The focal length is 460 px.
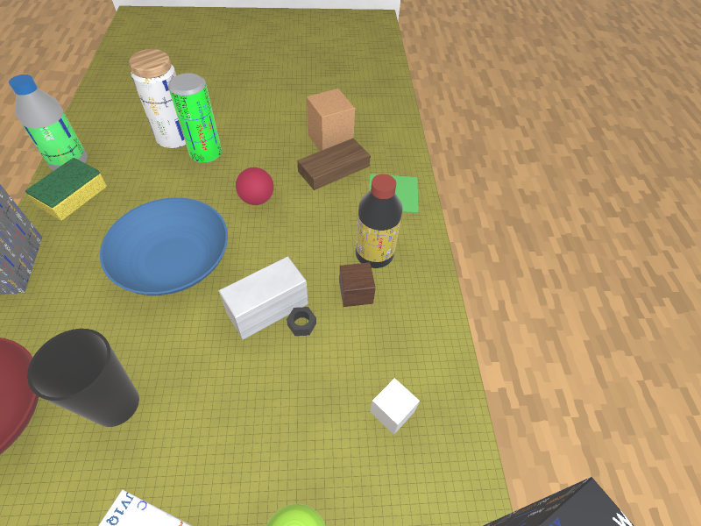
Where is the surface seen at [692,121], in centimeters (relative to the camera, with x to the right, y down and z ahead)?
(161.3, -66.7, 214.9)

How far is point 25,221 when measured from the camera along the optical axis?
0.616 m

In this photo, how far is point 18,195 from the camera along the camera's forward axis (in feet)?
5.598

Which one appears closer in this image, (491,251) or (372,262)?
(372,262)

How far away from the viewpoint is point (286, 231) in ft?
2.224

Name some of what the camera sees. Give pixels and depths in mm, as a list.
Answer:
- block (333, 163): 731 mm
- sponge (67, 188): 664 mm
- bottle (46, 123): 662 mm

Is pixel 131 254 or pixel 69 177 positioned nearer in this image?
pixel 131 254

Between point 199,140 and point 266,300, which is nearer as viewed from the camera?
point 266,300

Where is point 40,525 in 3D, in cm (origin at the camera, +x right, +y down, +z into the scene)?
(-30.3, 25.7, 44.6)

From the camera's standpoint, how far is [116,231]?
2.042 feet

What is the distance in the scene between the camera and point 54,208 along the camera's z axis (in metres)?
0.651

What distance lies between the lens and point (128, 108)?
835 mm

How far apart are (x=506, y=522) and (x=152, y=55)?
726 mm

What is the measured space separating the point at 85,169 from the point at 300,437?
1.689ft

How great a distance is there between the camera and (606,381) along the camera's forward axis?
1362 mm

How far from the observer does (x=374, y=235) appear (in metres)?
0.587

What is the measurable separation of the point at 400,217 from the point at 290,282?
6.31 inches

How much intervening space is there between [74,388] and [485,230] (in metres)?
1.475
